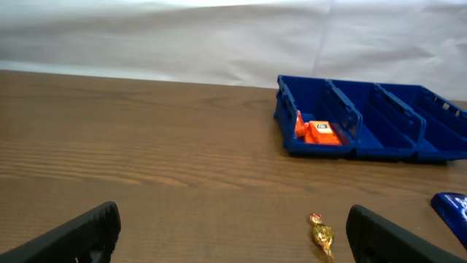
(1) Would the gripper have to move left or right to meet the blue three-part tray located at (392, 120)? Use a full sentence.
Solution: To bring the tool in line with the blue three-part tray located at (392, 120), nudge it right.
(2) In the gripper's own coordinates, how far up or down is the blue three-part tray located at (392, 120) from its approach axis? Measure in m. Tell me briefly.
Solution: Move 0.091 meters down.
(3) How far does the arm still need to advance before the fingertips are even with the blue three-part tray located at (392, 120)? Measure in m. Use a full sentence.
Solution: The blue three-part tray located at (392, 120) lies ahead of the gripper tips, along the gripper axis, by 0.322 meters.
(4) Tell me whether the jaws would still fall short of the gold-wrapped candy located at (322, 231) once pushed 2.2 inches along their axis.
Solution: yes
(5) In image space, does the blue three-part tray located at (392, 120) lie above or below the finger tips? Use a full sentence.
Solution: In the image, the blue three-part tray located at (392, 120) is above the finger tips.
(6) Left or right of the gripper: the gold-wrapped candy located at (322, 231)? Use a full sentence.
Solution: The lateral correction needed for the gold-wrapped candy located at (322, 231) is to the right.
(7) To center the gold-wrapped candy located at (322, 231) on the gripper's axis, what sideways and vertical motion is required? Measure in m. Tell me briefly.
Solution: Go 0.099 meters right and 0.146 meters down.
